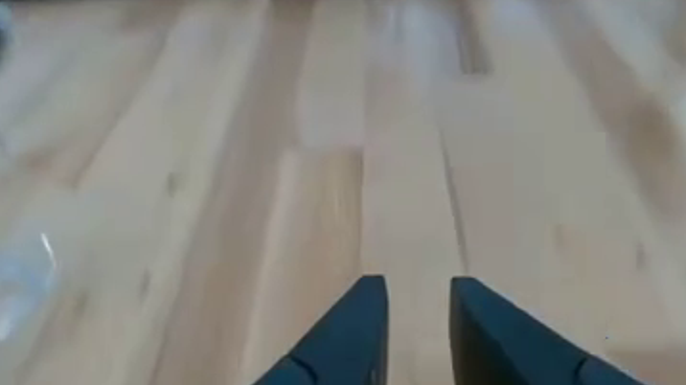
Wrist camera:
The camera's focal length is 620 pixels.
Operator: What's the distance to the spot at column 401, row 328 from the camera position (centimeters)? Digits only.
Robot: 24.2
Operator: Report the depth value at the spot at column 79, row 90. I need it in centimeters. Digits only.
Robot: 43.3
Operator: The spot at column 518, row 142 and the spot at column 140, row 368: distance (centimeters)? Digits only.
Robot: 22.4
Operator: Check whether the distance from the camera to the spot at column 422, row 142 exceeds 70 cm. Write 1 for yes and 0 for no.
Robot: 0
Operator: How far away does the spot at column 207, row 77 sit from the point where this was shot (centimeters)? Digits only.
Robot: 43.5
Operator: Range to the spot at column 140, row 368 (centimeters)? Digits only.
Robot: 23.7
